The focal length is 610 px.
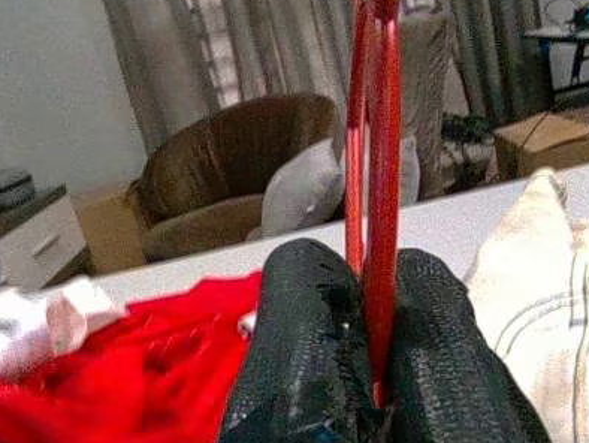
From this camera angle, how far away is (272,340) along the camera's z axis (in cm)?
6.7

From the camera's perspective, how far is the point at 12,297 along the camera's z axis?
263 mm

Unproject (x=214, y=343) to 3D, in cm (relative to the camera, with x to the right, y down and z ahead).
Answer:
(-3.7, 5.6, 27.9)

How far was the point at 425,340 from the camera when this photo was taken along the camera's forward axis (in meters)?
0.07

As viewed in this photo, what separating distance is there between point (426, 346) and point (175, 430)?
0.17 m

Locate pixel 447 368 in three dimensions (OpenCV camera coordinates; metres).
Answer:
(0.016, 0.016, 0.064)

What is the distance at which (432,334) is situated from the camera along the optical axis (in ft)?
0.23

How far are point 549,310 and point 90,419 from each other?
200mm

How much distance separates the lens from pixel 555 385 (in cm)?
23.0

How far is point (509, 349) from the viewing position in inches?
10.24

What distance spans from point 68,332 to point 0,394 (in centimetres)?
5.6

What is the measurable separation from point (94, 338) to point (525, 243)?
234mm

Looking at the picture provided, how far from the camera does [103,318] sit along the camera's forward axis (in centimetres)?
29.4

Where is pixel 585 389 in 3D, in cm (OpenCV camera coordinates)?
(10.9, 6.3, 22.4)

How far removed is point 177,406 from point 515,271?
0.18 metres

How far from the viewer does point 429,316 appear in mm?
72

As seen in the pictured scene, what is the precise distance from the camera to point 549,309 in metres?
0.27

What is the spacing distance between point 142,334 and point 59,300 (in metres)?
0.04
